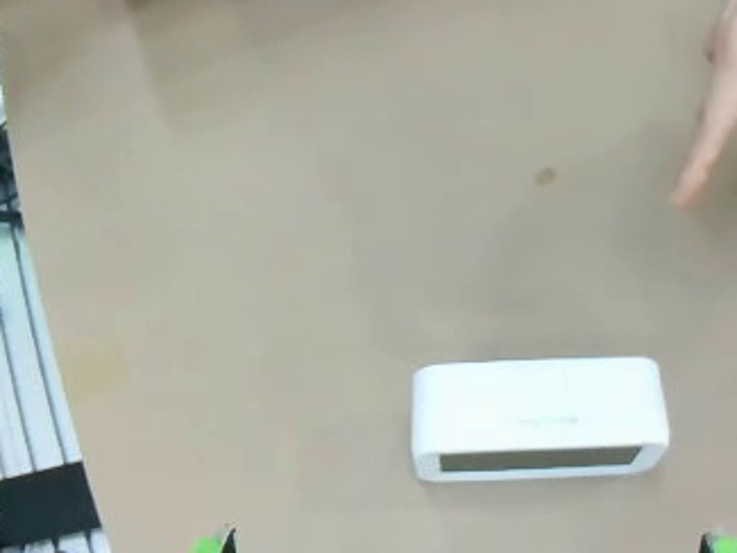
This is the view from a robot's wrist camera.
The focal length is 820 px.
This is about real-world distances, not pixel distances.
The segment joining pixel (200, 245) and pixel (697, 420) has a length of 0.346 metres.
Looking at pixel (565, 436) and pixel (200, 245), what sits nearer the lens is pixel (565, 436).
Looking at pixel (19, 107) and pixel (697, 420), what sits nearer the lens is pixel (697, 420).
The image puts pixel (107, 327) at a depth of 0.540 metres.
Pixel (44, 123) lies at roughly 0.636 metres from the camera.
